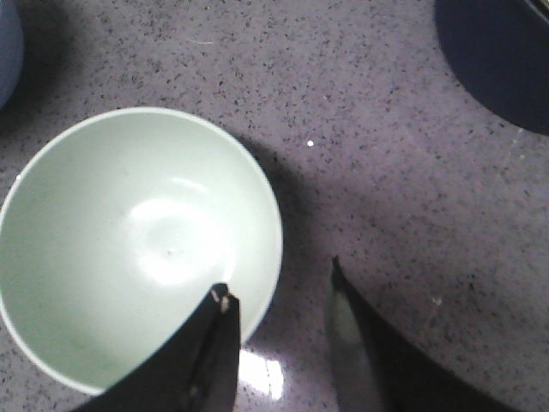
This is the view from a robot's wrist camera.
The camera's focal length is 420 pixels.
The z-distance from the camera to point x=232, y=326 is 0.103 meters.
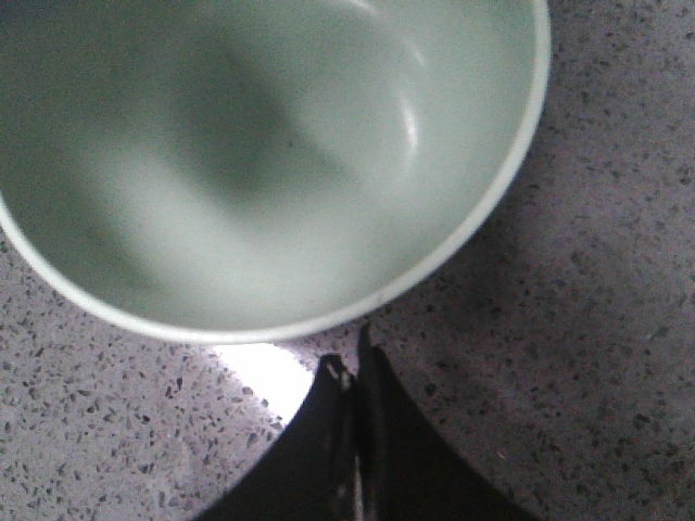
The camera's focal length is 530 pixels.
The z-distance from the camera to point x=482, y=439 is 0.142 meters.
